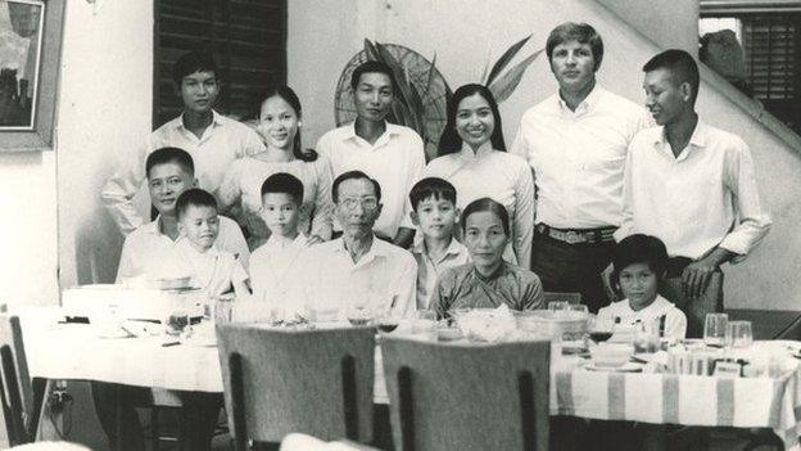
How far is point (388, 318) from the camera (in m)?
4.504
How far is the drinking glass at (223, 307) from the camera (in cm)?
456.6
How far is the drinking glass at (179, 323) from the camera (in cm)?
470.7
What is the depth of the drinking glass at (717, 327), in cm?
435.5
